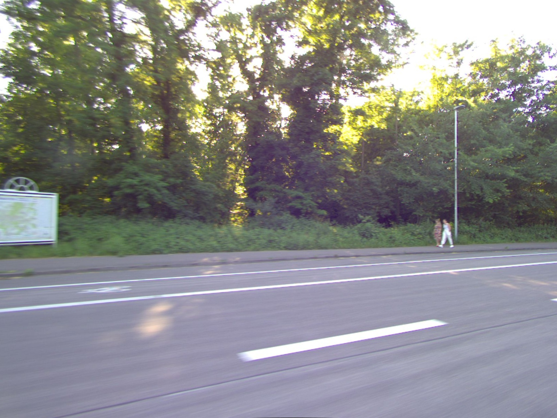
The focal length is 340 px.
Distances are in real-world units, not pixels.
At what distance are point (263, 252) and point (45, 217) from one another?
365 inches

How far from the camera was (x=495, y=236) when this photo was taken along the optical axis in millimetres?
23020

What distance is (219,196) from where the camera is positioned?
982 inches

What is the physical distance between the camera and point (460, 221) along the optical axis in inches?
914

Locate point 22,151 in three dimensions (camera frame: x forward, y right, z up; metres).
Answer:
(18.70, -13.41, 2.90)

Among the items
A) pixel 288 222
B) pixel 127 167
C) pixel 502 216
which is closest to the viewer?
pixel 127 167

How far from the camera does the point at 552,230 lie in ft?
87.0

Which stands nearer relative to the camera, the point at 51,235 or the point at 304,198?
the point at 51,235

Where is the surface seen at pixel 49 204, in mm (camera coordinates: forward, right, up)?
(15095, -9735, 195)

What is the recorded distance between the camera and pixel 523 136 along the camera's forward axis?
2499cm

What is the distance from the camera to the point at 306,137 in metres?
24.6

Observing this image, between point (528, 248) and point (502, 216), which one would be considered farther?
point (502, 216)

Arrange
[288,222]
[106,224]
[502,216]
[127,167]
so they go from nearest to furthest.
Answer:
1. [106,224]
2. [127,167]
3. [288,222]
4. [502,216]

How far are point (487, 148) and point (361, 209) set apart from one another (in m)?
8.25

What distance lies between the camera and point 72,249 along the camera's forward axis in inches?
574

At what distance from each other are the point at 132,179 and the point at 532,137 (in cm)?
2778

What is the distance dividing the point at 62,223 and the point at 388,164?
19.0m

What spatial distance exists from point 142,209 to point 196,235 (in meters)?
3.96

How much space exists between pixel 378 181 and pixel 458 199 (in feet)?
20.1

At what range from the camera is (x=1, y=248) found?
13540 mm

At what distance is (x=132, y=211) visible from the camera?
758 inches

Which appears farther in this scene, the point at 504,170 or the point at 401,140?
the point at 401,140

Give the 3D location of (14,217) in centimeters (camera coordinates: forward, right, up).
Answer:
(1415, -1046, -31)
